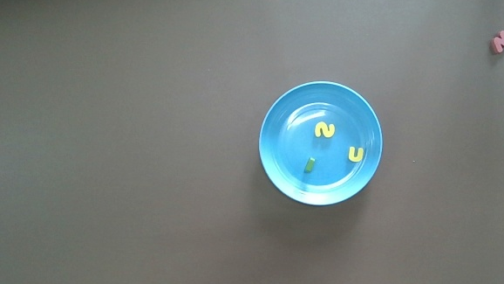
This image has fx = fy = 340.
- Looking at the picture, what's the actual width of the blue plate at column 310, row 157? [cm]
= 19.5
